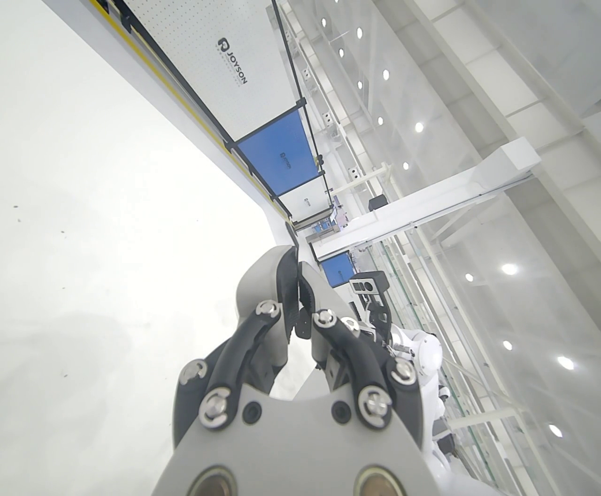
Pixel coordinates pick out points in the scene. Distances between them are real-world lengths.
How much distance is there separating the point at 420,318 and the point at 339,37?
269.89 inches

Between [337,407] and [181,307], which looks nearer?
[337,407]

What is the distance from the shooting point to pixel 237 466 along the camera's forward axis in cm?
5.4

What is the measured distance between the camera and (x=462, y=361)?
194.95 inches

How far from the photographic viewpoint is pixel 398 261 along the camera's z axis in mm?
5516

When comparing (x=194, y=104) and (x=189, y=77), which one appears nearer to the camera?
(x=189, y=77)

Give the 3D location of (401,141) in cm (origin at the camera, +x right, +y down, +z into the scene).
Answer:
(232.1, -265.3, 463.6)

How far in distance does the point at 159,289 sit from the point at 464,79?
15.361ft

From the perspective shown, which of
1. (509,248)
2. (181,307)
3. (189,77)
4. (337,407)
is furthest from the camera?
(509,248)

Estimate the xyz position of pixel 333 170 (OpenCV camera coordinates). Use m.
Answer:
(0.959, -2.310, 5.372)

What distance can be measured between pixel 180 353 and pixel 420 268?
606.3 centimetres

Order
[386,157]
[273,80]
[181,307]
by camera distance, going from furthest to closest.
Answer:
[386,157] → [273,80] → [181,307]

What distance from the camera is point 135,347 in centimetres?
19.3

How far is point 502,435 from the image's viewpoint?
13.283 ft

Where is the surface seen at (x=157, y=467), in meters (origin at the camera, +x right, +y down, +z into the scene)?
(-0.113, 0.166, 0.167)

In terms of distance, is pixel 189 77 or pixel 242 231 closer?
pixel 242 231

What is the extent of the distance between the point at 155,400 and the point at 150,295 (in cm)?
10.2

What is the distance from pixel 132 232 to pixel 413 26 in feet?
17.397

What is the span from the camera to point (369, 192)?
17.654 ft

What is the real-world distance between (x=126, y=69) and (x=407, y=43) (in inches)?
180.15

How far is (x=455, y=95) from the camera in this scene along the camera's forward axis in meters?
3.219

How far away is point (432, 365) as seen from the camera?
0.379m

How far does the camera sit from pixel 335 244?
4.549 meters
